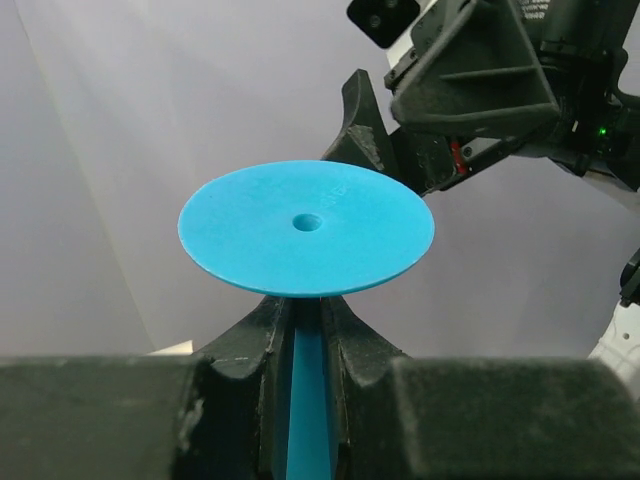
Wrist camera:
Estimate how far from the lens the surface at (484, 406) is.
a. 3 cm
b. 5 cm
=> a.
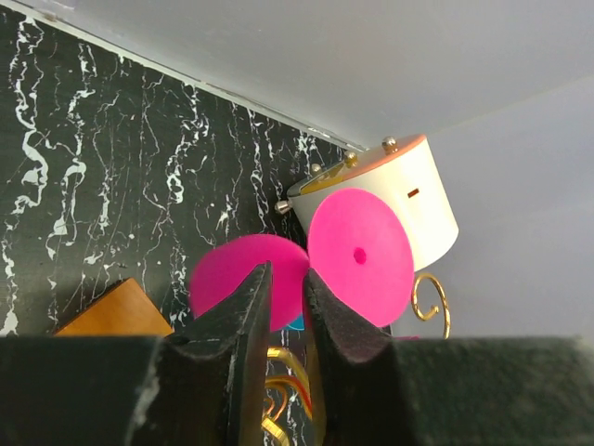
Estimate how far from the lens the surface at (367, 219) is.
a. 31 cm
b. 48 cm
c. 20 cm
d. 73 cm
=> c.
